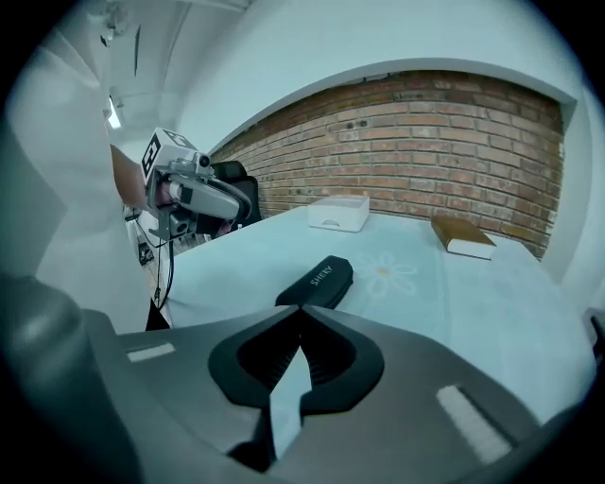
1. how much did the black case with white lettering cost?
Can't tell the price of the black case from a photo.
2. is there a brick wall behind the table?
Yes, a brick wall runs behind the table.
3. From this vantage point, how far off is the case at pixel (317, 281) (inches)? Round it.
around 8 inches
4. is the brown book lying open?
No, it's closed.
